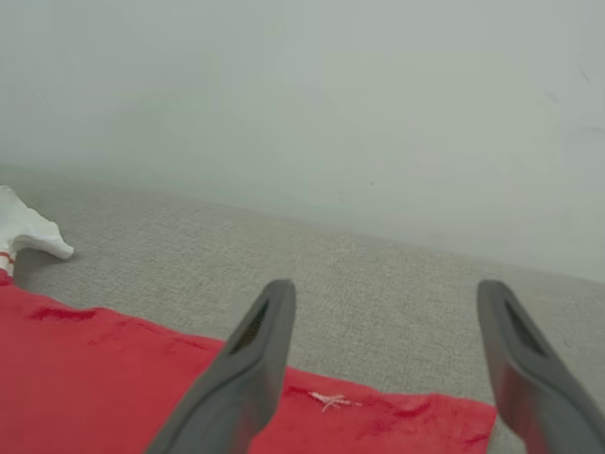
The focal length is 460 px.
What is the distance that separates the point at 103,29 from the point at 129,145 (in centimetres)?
14.3

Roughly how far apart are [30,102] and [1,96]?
0.06m

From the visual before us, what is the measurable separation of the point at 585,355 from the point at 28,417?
11.50 inches

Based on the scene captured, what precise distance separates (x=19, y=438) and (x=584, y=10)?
52.1cm

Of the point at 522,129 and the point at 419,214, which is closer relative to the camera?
the point at 522,129

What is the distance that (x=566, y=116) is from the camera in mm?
444

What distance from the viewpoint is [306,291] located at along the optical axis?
301mm

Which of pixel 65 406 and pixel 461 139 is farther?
pixel 461 139

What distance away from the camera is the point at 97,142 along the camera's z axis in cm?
70.0

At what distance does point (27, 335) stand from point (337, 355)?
0.549 ft

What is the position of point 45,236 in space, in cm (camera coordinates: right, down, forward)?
(-17.0, 0.7, 33.6)

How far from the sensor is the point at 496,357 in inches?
3.23

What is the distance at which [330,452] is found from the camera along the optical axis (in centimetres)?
19.2

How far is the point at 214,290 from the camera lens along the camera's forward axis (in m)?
0.30

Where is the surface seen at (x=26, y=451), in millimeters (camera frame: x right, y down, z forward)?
(-116, 95, 203)

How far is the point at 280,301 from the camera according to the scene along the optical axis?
9.9 centimetres

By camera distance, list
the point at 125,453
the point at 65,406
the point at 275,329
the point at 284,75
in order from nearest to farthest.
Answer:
the point at 275,329 < the point at 125,453 < the point at 65,406 < the point at 284,75

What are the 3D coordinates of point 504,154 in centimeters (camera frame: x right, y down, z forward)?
(22.1, -8.1, 48.4)

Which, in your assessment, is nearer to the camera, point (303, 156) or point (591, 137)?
point (591, 137)

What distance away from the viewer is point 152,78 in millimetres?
619

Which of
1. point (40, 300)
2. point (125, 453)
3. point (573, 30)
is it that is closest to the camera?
point (125, 453)

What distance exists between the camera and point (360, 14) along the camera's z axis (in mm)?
488

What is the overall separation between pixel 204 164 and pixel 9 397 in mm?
447
